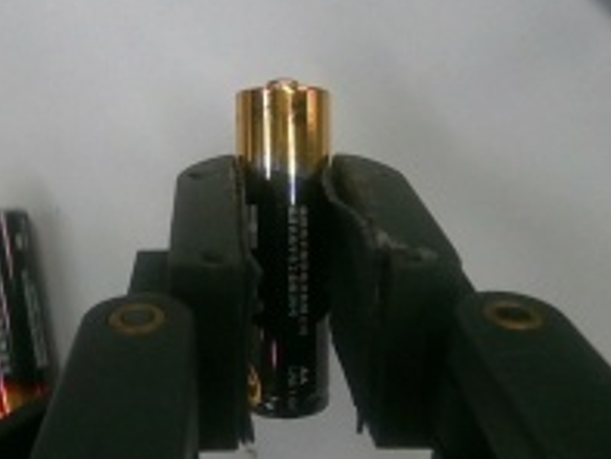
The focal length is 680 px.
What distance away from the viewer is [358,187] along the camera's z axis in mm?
93

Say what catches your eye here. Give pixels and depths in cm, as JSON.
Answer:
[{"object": "gold cap", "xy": [283, 128], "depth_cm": 9.3}, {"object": "loose battery", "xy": [1, 311], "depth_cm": 12.5}]

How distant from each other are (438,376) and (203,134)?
0.252ft

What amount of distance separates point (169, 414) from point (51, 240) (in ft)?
0.294

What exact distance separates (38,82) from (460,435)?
0.370 feet

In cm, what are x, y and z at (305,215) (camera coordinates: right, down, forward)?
(0.0, -0.2, 9.5)

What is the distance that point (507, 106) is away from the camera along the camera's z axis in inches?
5.37

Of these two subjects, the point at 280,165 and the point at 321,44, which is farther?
the point at 321,44

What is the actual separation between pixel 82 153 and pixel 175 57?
0.028m

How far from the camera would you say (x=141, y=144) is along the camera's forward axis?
13.9cm

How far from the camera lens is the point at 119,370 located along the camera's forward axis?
0.065m

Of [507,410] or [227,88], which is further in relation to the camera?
[227,88]

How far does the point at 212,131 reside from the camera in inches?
5.45

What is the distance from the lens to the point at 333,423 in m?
0.132

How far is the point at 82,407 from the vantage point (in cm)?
6.0

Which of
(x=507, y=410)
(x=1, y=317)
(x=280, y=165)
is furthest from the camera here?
(x=1, y=317)

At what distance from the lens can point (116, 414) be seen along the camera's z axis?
0.059 metres

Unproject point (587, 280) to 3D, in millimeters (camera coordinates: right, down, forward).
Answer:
(52, 10, 133)
